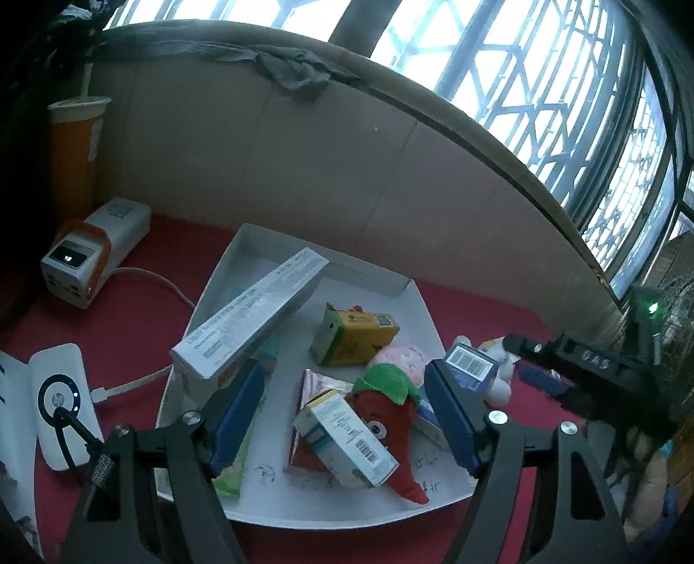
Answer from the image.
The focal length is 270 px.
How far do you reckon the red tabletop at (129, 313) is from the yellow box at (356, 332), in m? 0.217 m
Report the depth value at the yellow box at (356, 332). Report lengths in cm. 23.5 cm
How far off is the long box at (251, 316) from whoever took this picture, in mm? 168 mm
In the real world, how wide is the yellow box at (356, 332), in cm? 7.2 cm
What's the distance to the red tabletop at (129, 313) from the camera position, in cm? 19.1 cm
